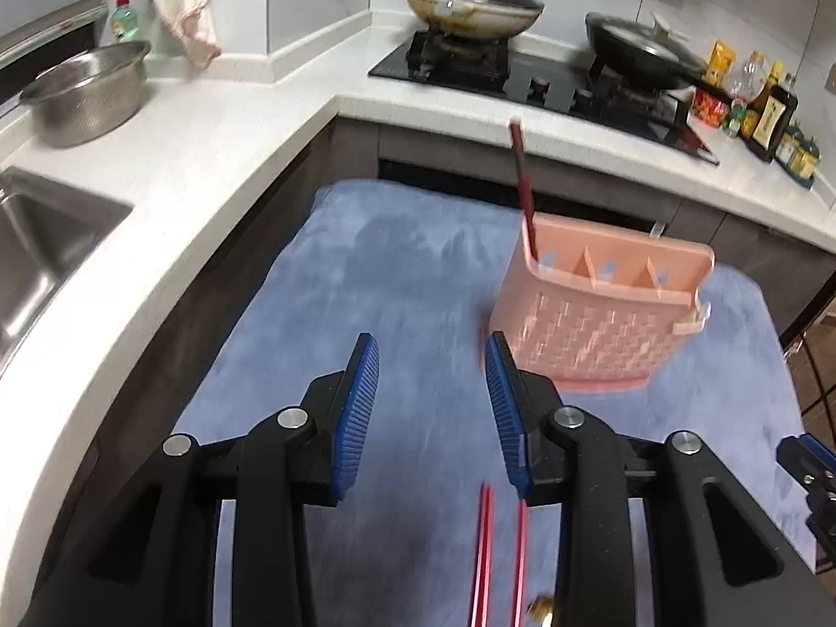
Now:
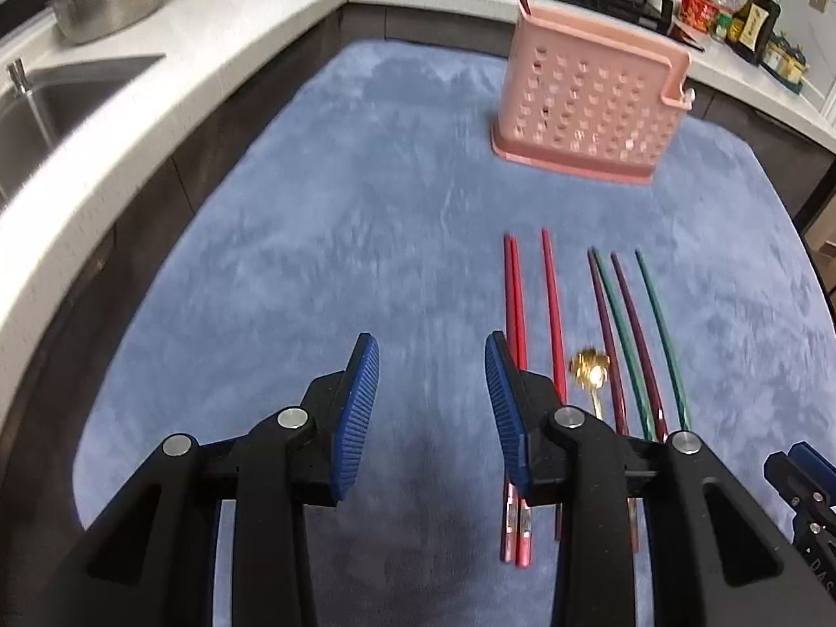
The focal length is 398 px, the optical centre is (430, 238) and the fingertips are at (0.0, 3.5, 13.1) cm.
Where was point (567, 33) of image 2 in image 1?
[573, 287]
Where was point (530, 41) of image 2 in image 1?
[531, 287]
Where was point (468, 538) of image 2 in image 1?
out of view
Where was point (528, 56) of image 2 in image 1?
[528, 298]
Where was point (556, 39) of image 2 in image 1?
[560, 289]
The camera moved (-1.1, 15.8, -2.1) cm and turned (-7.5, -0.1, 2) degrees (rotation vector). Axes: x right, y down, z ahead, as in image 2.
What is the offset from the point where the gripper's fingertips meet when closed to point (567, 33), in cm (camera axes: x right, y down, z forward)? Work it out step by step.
Match in image 1: (573, 287)
Lens distortion: too large to triangulate
Estimated depth ≈ 27.3 cm
Right of the camera ≈ 10.9 cm
Down from the camera ≈ -16.3 cm
Offset = (right, down, depth) − fingertips = (10.9, -16.3, 27.3) − (0.0, 3.5, 13.1) = (10.9, -19.8, 14.2) cm
Would closing now pinch that exact spot? no
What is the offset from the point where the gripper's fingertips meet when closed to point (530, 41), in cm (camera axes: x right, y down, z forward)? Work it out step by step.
Match in image 1: (531, 287)
Lens distortion: too large to triangulate
Estimated depth ≈ 29.2 cm
Right of the camera ≈ 8.3 cm
Down from the camera ≈ -16.3 cm
Offset = (right, down, depth) − fingertips = (8.3, -16.3, 29.2) − (0.0, 3.5, 13.1) = (8.3, -19.8, 16.1) cm
Would closing now pinch that exact spot? no
